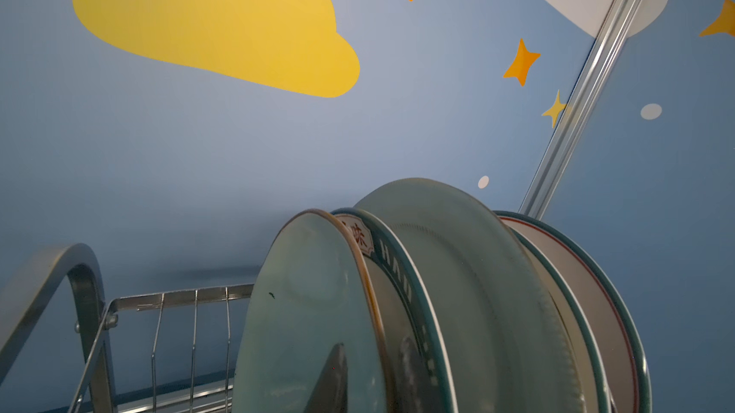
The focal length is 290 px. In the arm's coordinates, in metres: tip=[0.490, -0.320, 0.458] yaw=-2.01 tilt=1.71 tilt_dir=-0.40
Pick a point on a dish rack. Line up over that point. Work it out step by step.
Dish rack: pixel (80, 268)
Spot straight below the gripper: (370, 345)
Gap right in the picture ≈ -0.158 m
Gap up in the picture ≈ 0.070 m
Picture right, in the arm's axes = (cos(yaw), sin(yaw)) = (cos(-2.01), sin(-2.01)) = (-0.425, -0.905)
Picture up, in the arm's axes = (-sin(yaw), cos(yaw)) = (0.905, -0.425)
Move = gap right × picture right + gap up × picture up = -0.158 × (-0.425, -0.905) + 0.070 × (0.905, -0.425) = (0.131, 0.113) m
Goal = tip + move = (0.490, -0.320) + (0.131, 0.113) = (0.621, -0.207) m
Distance to move = √(0.131² + 0.113²) = 0.173 m
Already lined up (within 0.02 m)? 0.173 ≥ 0.02, so no
